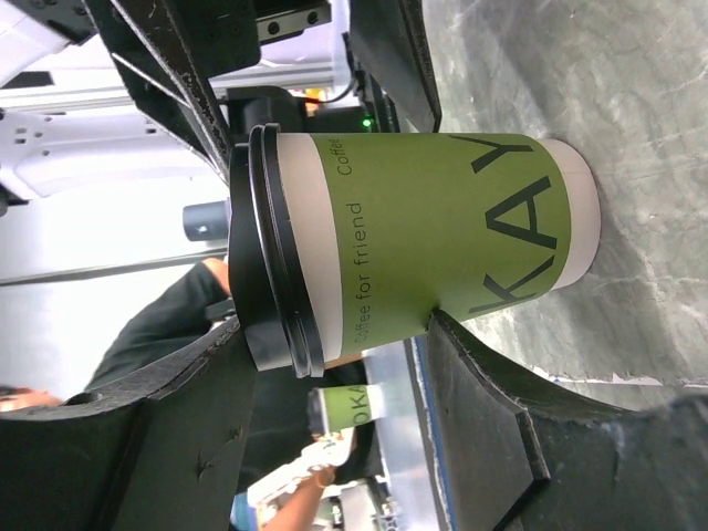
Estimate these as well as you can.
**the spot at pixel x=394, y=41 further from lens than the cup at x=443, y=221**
Yes

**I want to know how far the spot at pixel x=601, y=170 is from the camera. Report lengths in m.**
Approximately 0.15 meters

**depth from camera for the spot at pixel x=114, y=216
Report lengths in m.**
Approximately 2.59 meters

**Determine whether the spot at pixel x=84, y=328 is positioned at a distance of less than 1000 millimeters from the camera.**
No

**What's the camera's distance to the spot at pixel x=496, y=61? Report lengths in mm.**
Approximately 205 millimeters

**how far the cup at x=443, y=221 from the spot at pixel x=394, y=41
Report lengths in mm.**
Approximately 88 millimeters

